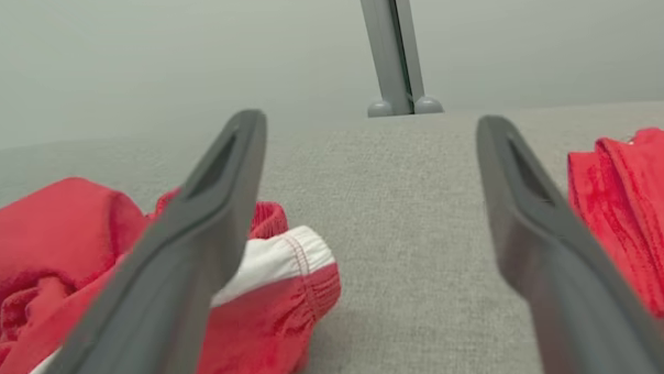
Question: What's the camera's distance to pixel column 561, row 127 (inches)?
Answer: It's roughly 15.5 inches from the lens.

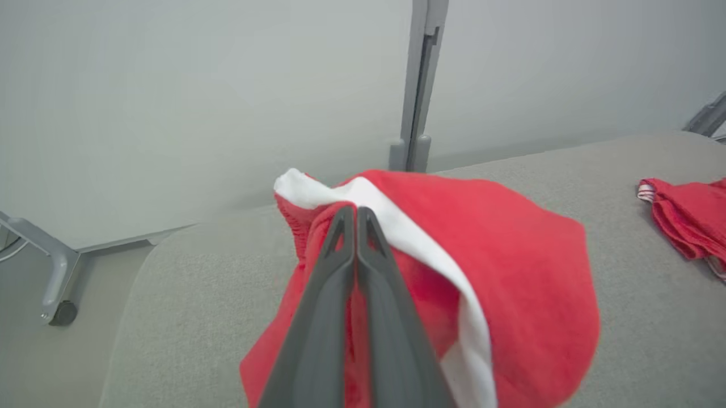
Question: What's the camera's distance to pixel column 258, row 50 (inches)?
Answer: It's roughly 19.6 inches from the lens.

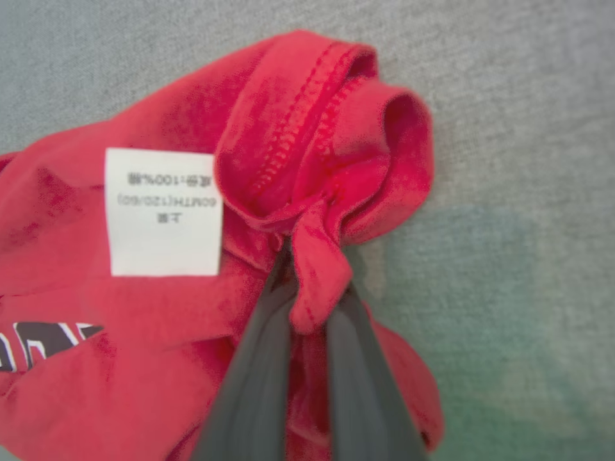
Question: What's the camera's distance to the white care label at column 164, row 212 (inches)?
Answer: It's roughly 3.1 inches from the lens.

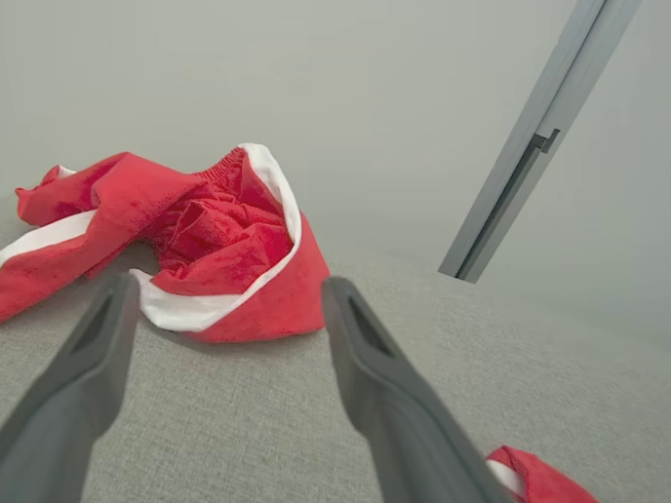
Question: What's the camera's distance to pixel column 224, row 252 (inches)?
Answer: It's roughly 10.9 inches from the lens.

